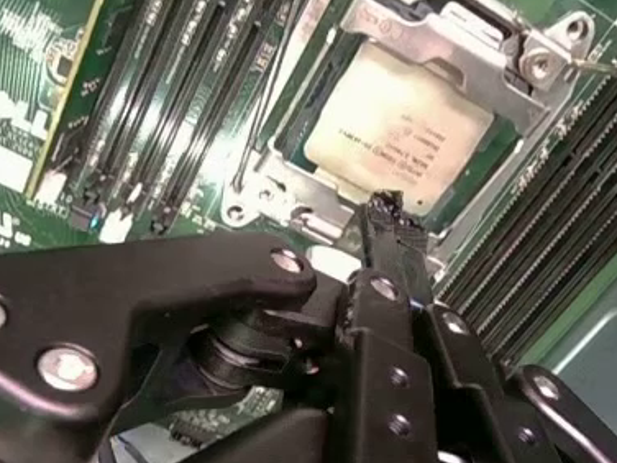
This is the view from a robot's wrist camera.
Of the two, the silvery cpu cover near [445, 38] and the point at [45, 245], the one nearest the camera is the silvery cpu cover near [445, 38].
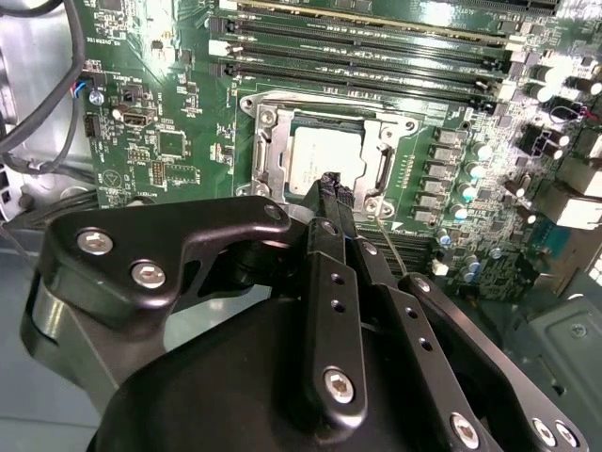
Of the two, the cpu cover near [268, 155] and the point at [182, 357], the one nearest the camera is the point at [182, 357].
